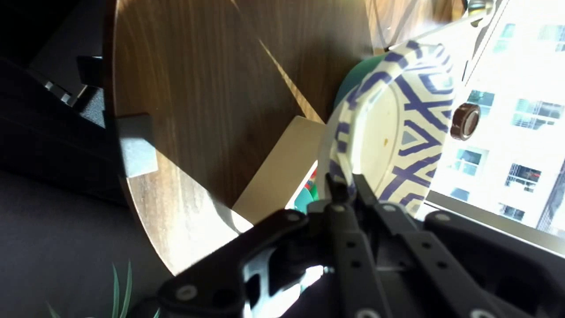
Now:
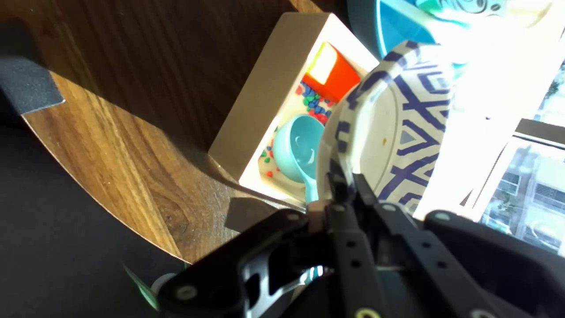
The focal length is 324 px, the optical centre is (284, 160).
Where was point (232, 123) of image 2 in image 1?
[255, 188]
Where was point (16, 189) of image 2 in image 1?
out of view
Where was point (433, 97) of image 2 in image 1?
moved
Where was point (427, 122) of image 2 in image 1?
moved
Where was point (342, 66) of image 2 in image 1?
hidden
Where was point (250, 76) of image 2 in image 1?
[268, 155]
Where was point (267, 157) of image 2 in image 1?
hidden
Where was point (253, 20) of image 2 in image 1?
[277, 119]
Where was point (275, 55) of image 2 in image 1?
[291, 145]
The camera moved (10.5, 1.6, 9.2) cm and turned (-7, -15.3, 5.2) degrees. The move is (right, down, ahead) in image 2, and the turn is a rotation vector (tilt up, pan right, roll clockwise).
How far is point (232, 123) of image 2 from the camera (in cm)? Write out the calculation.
Same point in image 1: (255, 188)
Lens distortion: small
Corrected for the turn = (255, 188) rotated by (7, 15.3, -5.2) degrees = (343, 147)
Parallax in x = 343 - 232 = 111 px
Pixels from centre = 343 - 284 = 59 px
Depth = (focal length * move right - pixels from centre * move ahead) / parallax = (324 * 10.5 - 59 * 9.2) / 111 = (3402 - 542.8) / 111 = 2859.2 / 111 = 25.8 cm
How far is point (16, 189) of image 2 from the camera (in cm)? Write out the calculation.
Same point in image 1: out of view, so can't triangulate
Depth: about 73.9 cm
